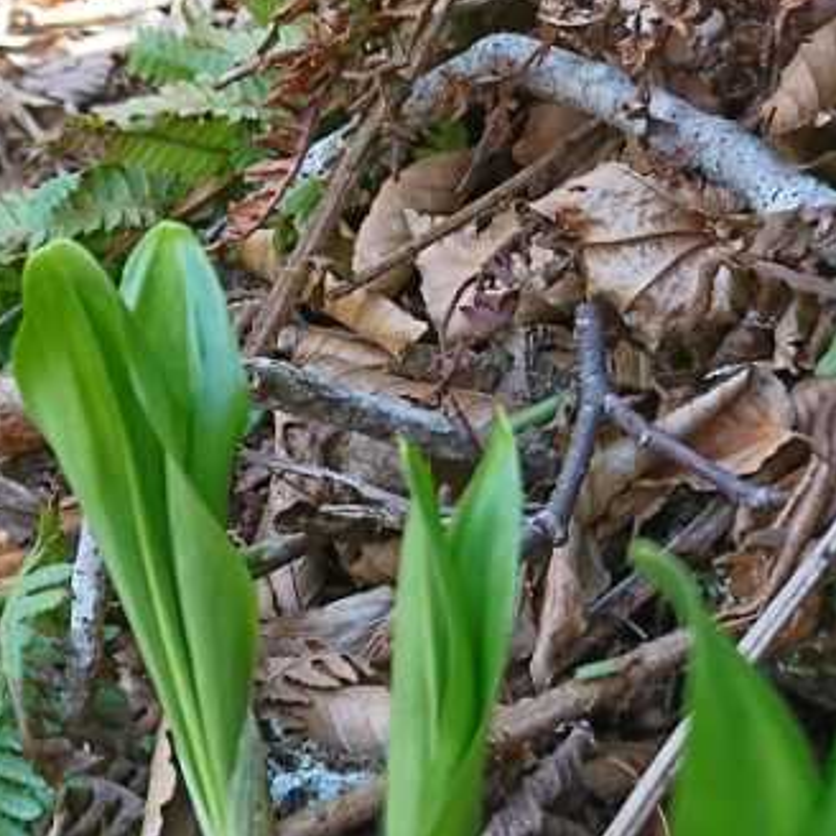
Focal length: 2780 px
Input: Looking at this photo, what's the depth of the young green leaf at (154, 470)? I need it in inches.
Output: around 15.6 inches
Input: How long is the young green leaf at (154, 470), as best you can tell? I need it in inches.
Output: around 3.3 inches
